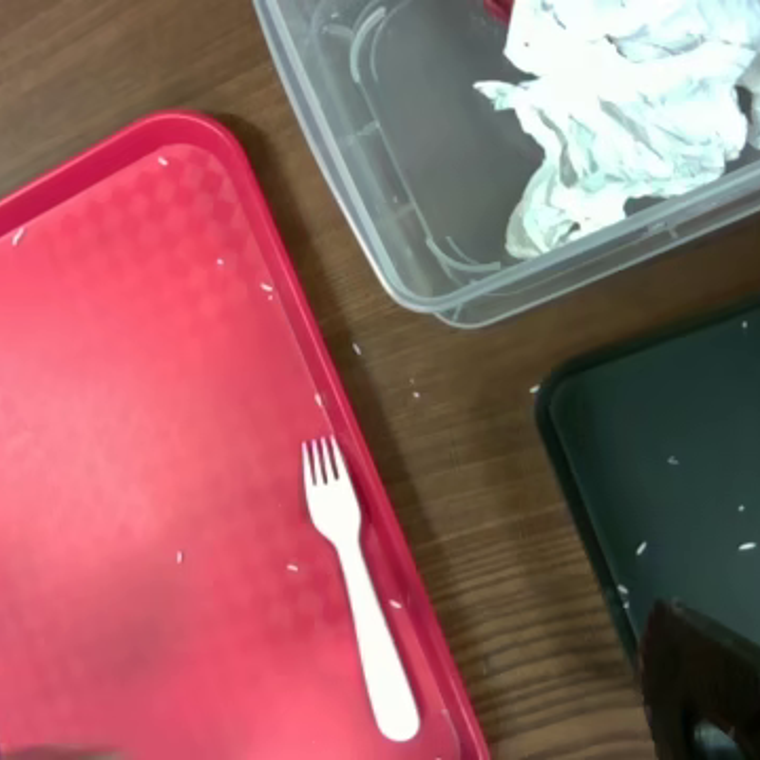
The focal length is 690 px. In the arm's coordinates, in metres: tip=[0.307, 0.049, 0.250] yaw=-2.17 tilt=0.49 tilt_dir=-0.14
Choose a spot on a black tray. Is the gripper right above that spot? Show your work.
Black tray: at (668, 410)
Spot straight below the gripper: (429, 452)
Gap right in the picture ≈ 0.111 m
Gap up in the picture ≈ 0.022 m
Picture right, in the arm's axes = (cos(yaw), sin(yaw)) = (cos(-2.17), sin(-2.17)) = (-0.564, -0.826)
Picture up, in the arm's axes = (-sin(yaw), cos(yaw)) = (0.826, -0.564)
Move = gap right * picture right + gap up * picture up = 0.111 * (-0.564, -0.826) + 0.022 * (0.826, -0.564) = (-0.044, -0.104) m
Goal = tip + move = (0.307, 0.049) + (-0.044, -0.104) = (0.263, -0.055) m
Length of the move = sqrt((-0.044)^2 + (-0.104)^2) = 0.113 m
Lined up (within 0.02 m)? 0.113 >= 0.02, so no
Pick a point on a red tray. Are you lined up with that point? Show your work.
Red tray: at (87, 381)
Spot straight below the gripper: (429, 452)
Gap right in the picture ≈ -0.195 m
Gap up in the picture ≈ 0.035 m
Picture right, in the arm's axes = (cos(yaw), sin(yaw)) = (cos(-2.17), sin(-2.17)) = (-0.564, -0.826)
Picture up, in the arm's axes = (-sin(yaw), cos(yaw)) = (0.826, -0.564)
Move = gap right * picture right + gap up * picture up = -0.195 * (-0.564, -0.826) + 0.035 * (0.826, -0.564) = (0.139, 0.141) m
Goal = tip + move = (0.307, 0.049) + (0.139, 0.141) = (0.446, 0.190) m
Length of the move = sqrt(0.139^2 + 0.141^2) = 0.198 m
Lined up (within 0.02 m)? 0.198 >= 0.02, so no
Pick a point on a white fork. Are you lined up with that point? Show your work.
White fork: at (330, 497)
Spot straight below the gripper: (429, 452)
Gap right in the picture ≈ -0.050 m
Gap up in the picture ≈ -0.024 m
Picture right, in the arm's axes = (cos(yaw), sin(yaw)) = (cos(-2.17), sin(-2.17)) = (-0.564, -0.826)
Picture up, in the arm's axes = (-sin(yaw), cos(yaw)) = (0.826, -0.564)
Move = gap right * picture right + gap up * picture up = -0.050 * (-0.564, -0.826) + (-0.024) * (0.826, -0.564) = (0.008, 0.055) m
Goal = tip + move = (0.307, 0.049) + (0.008, 0.055) = (0.315, 0.104) m
Length of the move = sqrt(0.008^2 + 0.055^2) = 0.056 m
Lined up (within 0.02 m)? 0.056 >= 0.02, so no
